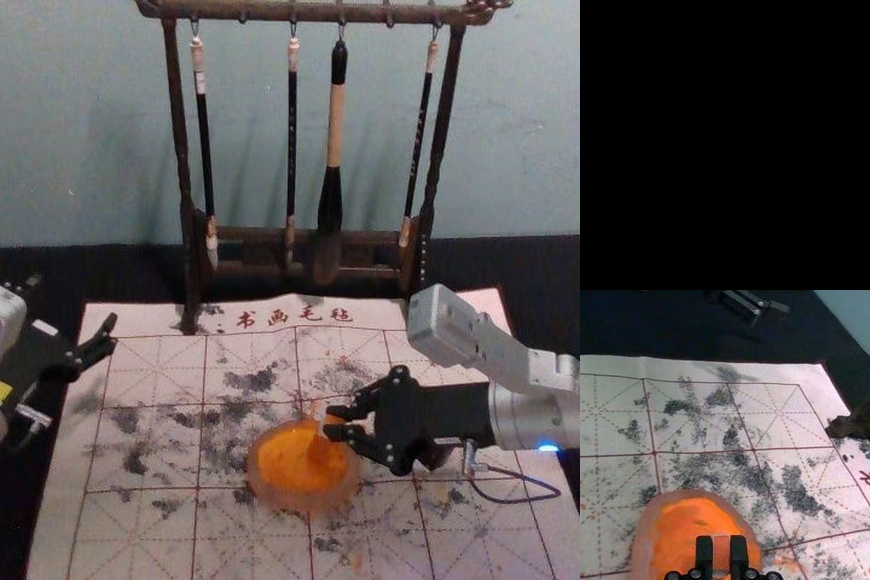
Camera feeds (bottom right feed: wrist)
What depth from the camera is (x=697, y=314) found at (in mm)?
470

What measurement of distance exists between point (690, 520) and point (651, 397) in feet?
0.481

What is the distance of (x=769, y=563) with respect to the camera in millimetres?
253

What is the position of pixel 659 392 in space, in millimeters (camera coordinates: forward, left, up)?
(343, 69, 45)

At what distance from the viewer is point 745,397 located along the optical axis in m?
0.377

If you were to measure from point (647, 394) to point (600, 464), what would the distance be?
98mm

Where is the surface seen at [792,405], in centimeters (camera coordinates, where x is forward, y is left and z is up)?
(38.9, -7.8, 3.4)

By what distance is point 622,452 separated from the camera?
28.2 centimetres

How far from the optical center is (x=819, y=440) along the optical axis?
0.362m

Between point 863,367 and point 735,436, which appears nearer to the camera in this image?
point 735,436

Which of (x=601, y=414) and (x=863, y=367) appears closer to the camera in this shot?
(x=601, y=414)

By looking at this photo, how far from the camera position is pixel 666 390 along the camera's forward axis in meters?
0.348

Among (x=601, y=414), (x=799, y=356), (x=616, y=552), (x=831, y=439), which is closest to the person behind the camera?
(x=616, y=552)

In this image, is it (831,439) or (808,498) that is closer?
(808,498)

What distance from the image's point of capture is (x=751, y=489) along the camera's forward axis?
295 millimetres

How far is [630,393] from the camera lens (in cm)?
33.0

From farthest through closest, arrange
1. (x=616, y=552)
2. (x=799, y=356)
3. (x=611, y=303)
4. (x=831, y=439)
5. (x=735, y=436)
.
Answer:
(x=799, y=356) → (x=611, y=303) → (x=831, y=439) → (x=735, y=436) → (x=616, y=552)

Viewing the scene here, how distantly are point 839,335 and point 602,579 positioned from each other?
19.49 inches

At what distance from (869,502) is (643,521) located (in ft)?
0.707

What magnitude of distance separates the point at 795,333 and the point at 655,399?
10.82 inches

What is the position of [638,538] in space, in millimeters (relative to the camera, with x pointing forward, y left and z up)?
(224, 60, -72)

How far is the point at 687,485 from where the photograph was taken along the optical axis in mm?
279

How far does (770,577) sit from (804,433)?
24.7 cm
